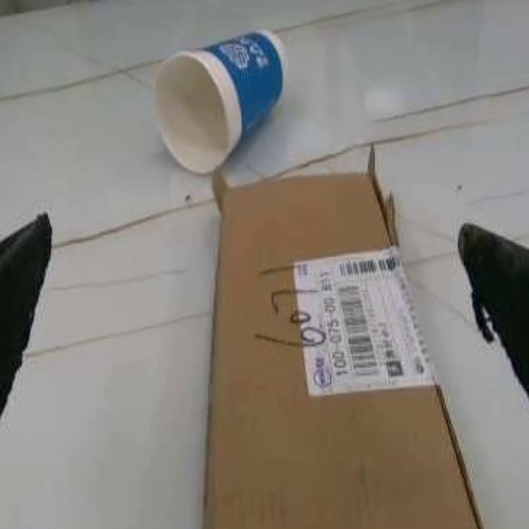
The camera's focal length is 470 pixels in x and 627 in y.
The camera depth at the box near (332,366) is 213 millimetres.
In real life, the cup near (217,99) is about 118 millimetres long.
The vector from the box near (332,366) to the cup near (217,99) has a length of 230 millimetres.
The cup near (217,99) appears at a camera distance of 399 millimetres.
